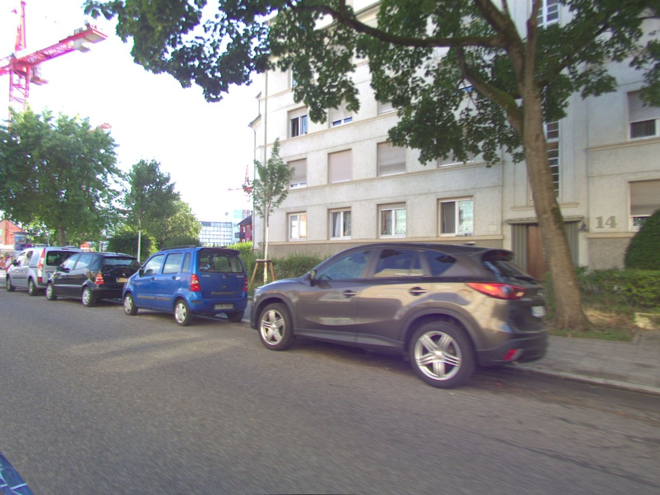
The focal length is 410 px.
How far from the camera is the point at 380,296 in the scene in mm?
5229

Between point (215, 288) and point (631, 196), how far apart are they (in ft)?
46.7

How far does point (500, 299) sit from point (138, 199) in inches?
676

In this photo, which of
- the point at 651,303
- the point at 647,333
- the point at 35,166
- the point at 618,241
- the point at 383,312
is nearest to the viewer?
the point at 383,312

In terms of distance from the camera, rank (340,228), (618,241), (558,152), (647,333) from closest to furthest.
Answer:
(647,333), (618,241), (558,152), (340,228)

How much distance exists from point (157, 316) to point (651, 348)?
9652 millimetres

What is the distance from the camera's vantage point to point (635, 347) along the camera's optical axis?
24.6 ft

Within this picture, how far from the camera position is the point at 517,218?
16641 millimetres

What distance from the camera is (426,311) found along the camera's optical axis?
4735 mm

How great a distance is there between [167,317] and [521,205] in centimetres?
1398

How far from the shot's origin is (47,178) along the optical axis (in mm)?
24654

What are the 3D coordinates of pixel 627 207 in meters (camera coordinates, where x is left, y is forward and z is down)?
(-10.08, 14.42, -1.33)

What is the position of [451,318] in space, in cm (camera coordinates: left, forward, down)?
(-131, 453, 75)

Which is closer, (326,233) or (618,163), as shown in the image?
(618,163)

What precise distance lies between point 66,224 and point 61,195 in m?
1.79

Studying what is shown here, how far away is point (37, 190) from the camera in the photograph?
2426cm

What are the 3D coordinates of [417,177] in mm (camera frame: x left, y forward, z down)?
(-4047, 19334, -3145)

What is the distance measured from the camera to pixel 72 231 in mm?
28165

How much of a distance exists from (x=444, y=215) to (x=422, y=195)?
1327 millimetres

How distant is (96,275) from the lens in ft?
37.4

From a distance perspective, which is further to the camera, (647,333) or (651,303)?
(651,303)

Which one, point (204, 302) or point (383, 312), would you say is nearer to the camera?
point (383, 312)

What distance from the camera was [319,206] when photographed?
75.2ft
